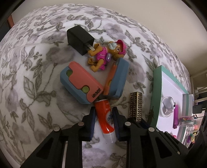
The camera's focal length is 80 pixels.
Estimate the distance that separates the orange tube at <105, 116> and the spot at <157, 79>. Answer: 0.143 m
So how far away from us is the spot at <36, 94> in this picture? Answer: 0.107 m
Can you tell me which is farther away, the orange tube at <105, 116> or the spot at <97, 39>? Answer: The spot at <97, 39>
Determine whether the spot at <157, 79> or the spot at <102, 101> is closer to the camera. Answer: The spot at <102, 101>
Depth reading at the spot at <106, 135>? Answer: 0.109 m
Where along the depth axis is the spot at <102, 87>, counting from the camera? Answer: 0.117 m
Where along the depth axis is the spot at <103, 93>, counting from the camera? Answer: 0.114 m
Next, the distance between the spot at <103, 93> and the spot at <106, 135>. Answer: 0.066 m
